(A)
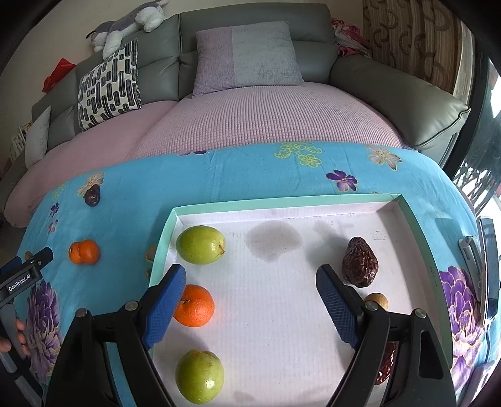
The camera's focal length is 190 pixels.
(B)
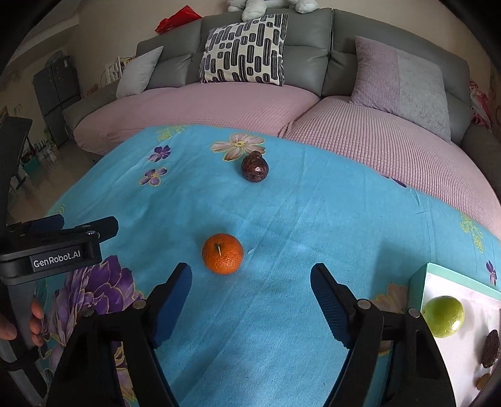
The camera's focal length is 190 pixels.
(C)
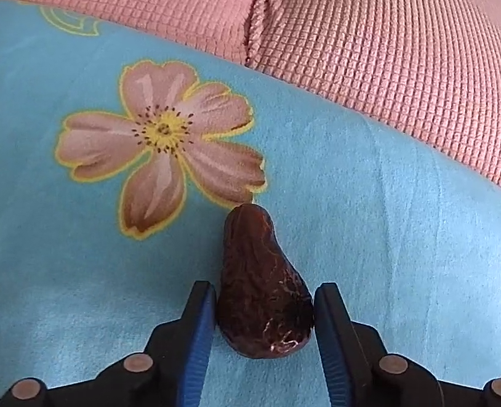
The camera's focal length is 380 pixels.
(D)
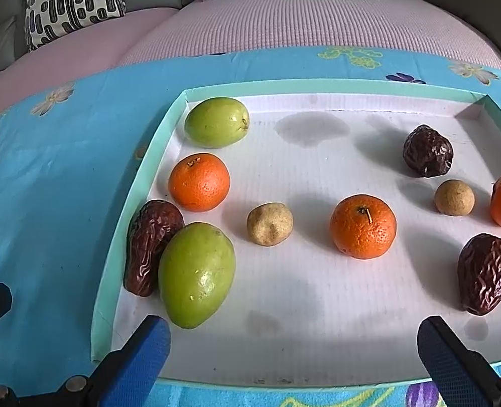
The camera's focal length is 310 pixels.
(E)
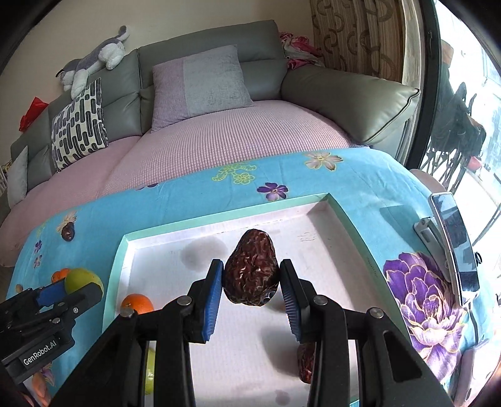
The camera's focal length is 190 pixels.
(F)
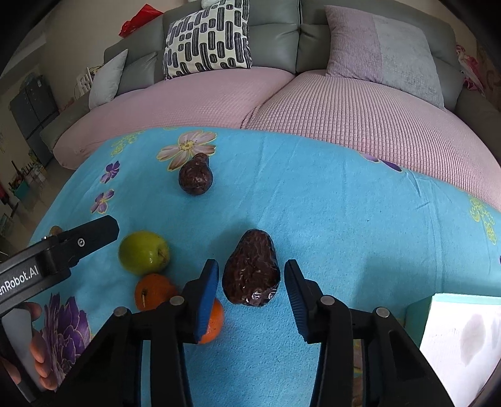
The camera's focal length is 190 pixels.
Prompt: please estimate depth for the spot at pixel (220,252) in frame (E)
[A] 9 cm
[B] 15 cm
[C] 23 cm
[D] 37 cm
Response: [C]

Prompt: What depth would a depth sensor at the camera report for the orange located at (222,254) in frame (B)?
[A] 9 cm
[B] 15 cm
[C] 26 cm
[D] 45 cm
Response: [B]

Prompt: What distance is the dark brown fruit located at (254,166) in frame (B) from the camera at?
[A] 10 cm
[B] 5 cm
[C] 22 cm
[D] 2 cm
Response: [C]

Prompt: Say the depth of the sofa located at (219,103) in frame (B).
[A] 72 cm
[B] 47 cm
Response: [B]

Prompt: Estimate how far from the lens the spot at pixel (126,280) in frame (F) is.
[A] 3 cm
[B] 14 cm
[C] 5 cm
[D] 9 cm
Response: [B]

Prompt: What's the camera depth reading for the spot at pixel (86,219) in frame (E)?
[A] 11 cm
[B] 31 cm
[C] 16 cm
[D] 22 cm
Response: [B]

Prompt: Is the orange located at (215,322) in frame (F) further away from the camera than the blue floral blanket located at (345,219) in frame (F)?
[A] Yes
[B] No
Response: [B]

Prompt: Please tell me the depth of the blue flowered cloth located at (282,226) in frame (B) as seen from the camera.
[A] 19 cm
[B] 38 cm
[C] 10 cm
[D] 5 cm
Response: [A]

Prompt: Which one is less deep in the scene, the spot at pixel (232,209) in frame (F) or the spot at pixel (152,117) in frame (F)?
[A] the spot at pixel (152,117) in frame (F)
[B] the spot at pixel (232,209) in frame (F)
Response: [B]

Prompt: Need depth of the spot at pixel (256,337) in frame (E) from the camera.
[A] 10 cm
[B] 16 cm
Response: [B]

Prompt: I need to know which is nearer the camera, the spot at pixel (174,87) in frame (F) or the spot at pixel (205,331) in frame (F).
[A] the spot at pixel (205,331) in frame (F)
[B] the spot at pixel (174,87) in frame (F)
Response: [A]

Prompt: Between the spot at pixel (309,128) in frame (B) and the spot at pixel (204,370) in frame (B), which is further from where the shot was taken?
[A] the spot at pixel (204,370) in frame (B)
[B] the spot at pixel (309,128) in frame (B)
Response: [B]

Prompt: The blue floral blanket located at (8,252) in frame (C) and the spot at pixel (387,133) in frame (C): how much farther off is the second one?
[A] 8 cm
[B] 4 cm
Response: [A]

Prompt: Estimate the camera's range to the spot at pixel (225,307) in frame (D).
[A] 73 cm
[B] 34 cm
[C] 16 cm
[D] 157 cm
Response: [C]

